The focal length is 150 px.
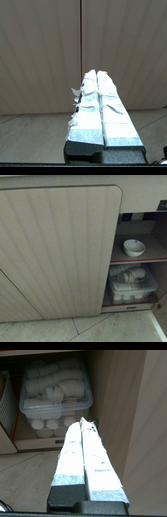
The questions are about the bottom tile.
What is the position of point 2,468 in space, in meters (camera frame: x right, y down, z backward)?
(-0.424, 0.187, -0.742)

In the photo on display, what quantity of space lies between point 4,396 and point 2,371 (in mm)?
196

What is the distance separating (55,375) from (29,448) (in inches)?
15.66

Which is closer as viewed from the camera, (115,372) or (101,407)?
(115,372)

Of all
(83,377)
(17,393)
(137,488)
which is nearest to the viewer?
(137,488)

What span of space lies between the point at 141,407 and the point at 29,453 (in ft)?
2.171

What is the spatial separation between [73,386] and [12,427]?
0.405 metres

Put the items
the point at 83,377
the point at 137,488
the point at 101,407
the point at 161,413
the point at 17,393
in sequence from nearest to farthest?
the point at 161,413 < the point at 137,488 < the point at 101,407 < the point at 83,377 < the point at 17,393

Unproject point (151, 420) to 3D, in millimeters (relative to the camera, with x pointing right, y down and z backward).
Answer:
(130, -24, -299)

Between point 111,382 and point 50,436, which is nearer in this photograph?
point 111,382

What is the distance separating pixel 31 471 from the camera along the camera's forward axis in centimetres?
74.4

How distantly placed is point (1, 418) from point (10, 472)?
0.922 feet

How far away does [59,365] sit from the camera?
774 millimetres

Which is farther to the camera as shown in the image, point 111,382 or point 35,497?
point 35,497

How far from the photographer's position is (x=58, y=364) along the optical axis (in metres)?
0.774

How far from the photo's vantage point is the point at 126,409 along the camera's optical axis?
391 mm

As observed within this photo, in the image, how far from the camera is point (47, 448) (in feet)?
2.700

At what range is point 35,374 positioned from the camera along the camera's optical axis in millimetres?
722

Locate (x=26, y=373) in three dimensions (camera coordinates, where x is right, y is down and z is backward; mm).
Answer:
(-279, -296, -710)

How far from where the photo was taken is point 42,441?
0.738 meters

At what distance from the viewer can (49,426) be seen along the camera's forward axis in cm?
69.8

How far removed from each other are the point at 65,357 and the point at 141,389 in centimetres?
65.7

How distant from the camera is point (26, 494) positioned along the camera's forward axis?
67.7 cm
